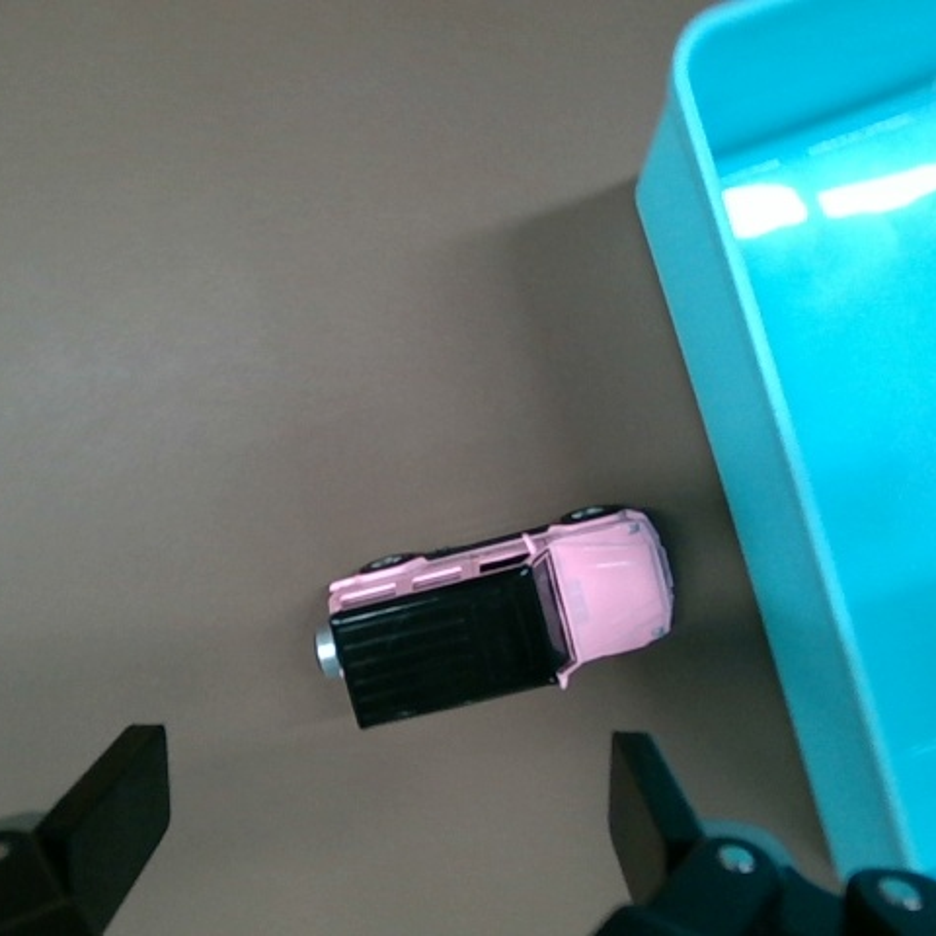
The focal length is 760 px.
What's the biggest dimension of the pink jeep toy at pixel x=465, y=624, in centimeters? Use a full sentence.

Physically, the pink jeep toy at pixel x=465, y=624 is about 13.1 centimeters in length.

